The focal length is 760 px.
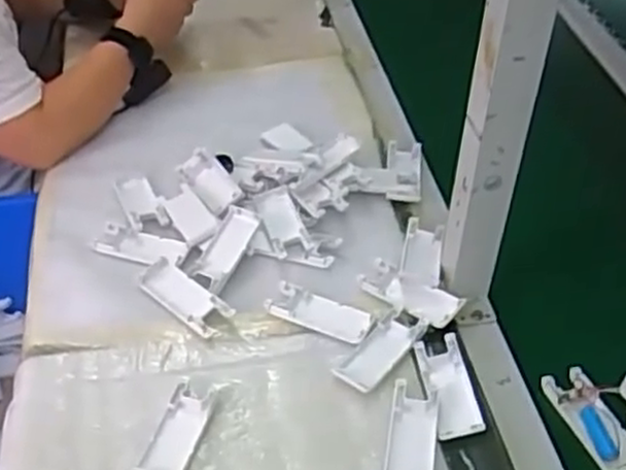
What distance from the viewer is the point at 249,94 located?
101.9 centimetres

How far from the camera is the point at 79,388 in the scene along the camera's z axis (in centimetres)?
66.7

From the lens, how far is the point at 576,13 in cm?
122.3

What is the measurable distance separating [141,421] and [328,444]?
16.2 centimetres

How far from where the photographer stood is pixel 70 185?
2.877 feet

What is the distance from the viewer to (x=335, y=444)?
624 mm

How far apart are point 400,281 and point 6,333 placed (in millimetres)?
581

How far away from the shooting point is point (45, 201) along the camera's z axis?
0.856 m

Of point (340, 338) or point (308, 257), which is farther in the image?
point (308, 257)

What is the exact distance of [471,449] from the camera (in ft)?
2.053

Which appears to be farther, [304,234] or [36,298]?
[304,234]

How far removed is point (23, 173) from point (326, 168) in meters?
0.418

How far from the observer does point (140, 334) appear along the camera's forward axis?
2.334ft

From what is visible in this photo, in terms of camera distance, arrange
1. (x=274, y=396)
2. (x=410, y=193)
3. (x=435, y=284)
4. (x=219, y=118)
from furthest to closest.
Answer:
(x=219, y=118)
(x=410, y=193)
(x=435, y=284)
(x=274, y=396)

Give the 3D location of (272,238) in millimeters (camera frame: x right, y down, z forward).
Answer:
(-42, 4, 797)

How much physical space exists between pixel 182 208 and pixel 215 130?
0.153 meters

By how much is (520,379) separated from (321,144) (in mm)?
365

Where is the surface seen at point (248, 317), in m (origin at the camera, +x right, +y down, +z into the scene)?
(-0.062, 0.080, 0.729)

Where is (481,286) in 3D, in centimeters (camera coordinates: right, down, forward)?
(16.2, 5.0, 74.5)

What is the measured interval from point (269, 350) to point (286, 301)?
5.9cm

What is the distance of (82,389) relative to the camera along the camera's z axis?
0.667 meters

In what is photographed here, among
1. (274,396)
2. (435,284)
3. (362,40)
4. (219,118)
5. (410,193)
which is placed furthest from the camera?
(362,40)
